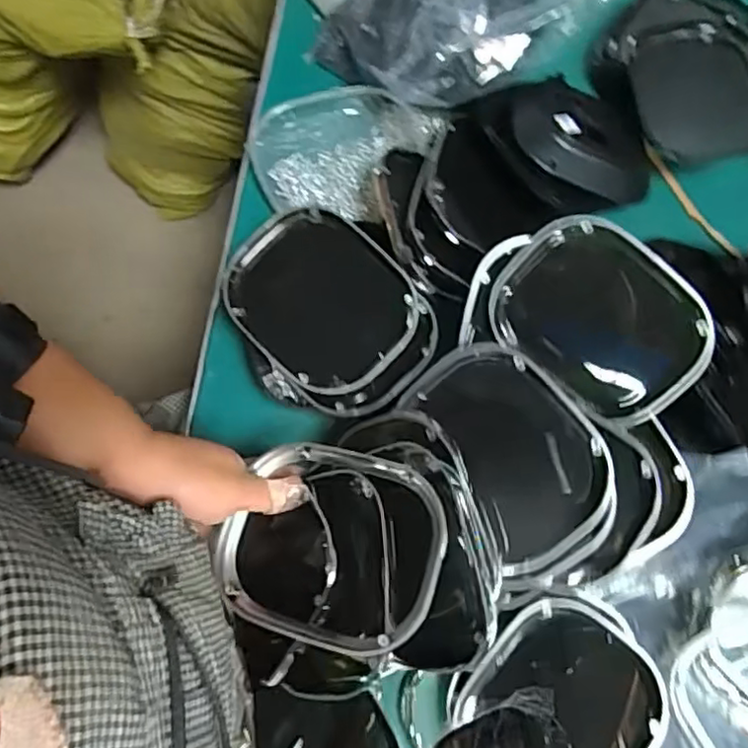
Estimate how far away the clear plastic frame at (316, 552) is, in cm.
40.8
